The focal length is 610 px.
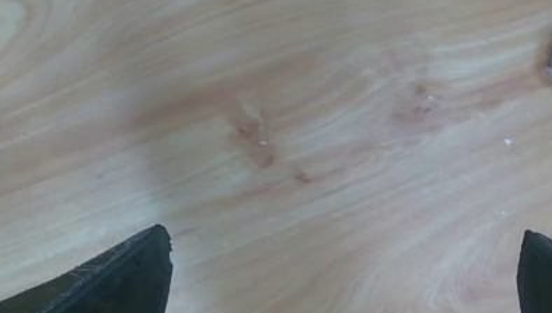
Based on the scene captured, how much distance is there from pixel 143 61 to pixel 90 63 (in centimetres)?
2.5

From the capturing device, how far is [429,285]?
326mm

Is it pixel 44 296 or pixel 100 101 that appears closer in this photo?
pixel 44 296

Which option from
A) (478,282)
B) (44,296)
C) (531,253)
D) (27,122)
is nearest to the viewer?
(44,296)

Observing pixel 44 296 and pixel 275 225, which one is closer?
pixel 44 296

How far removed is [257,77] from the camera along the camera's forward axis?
311mm

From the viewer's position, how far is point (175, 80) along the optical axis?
1.009 feet

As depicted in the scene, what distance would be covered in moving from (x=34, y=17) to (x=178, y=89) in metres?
0.073

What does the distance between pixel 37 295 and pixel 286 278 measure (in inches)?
8.80

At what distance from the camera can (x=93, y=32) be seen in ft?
0.994

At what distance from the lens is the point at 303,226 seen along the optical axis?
0.318 meters

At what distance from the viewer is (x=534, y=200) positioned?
1.078ft

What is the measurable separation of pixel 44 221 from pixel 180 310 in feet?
0.259

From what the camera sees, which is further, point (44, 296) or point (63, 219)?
point (63, 219)

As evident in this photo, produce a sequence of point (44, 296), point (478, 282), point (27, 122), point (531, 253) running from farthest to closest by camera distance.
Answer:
point (478, 282), point (27, 122), point (531, 253), point (44, 296)

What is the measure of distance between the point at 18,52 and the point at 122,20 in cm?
5.0

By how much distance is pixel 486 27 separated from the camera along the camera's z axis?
1.050 feet

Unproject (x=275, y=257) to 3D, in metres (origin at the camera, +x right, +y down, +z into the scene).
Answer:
(0.000, 0.053, 0.317)

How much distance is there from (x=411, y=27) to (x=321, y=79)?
5.6 cm

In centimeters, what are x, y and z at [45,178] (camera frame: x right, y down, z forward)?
(-11.0, 1.1, 30.5)

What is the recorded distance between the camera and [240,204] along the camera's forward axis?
314 millimetres

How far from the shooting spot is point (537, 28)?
0.323 meters

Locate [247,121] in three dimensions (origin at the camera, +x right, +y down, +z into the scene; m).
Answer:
(-0.014, -0.018, 0.312)
